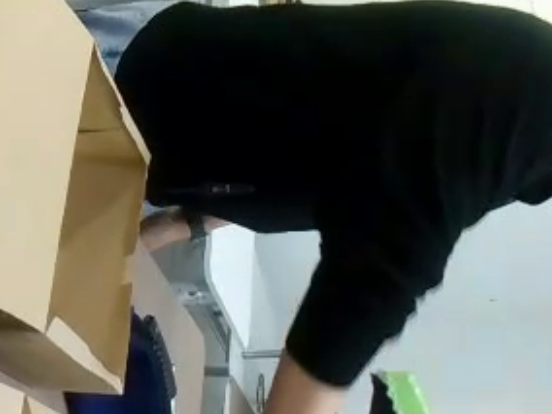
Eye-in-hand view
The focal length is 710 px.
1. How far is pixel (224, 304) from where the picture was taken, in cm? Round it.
161 centimeters.
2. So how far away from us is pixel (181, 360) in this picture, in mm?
1114 millimeters.
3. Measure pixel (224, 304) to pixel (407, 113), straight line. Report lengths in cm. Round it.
92 centimeters.
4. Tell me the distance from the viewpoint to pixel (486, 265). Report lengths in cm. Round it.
433 centimeters.
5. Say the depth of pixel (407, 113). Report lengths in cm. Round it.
80 centimeters.
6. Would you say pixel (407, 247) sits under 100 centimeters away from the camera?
Yep.
